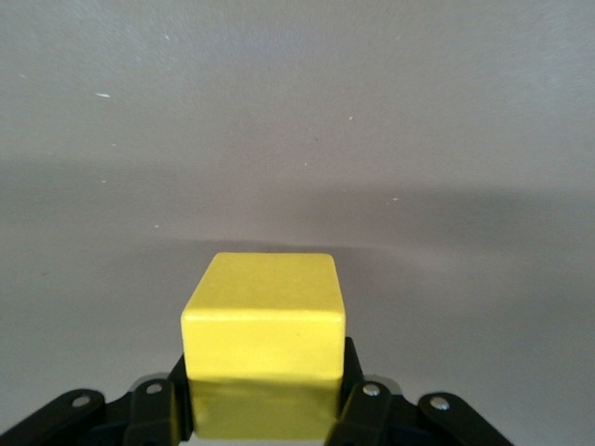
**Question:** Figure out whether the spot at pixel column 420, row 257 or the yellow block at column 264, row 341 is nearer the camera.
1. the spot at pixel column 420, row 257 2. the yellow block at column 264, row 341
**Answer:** 2. the yellow block at column 264, row 341

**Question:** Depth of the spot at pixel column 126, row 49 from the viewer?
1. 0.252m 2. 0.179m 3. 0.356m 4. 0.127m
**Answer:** 2. 0.179m

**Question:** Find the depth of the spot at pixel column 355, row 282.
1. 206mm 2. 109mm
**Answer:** 1. 206mm

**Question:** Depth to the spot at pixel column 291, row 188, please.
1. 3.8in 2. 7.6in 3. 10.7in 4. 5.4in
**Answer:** 2. 7.6in

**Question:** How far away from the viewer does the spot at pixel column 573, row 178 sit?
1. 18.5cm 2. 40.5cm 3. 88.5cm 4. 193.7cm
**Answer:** 1. 18.5cm

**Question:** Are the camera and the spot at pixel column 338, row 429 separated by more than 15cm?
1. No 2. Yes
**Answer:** 1. No

